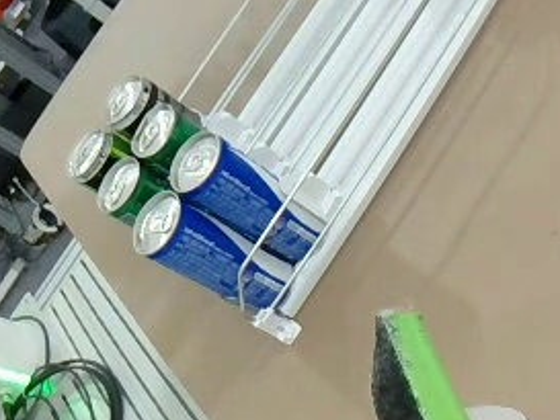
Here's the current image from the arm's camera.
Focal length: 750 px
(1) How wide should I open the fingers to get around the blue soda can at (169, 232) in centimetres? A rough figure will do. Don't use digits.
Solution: five centimetres
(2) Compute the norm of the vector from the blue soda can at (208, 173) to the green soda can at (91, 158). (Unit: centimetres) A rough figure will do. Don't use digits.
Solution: seventeen centimetres
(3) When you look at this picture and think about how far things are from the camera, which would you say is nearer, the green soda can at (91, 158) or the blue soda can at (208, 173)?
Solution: the blue soda can
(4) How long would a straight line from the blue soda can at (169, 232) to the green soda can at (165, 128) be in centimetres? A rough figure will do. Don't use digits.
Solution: eleven centimetres
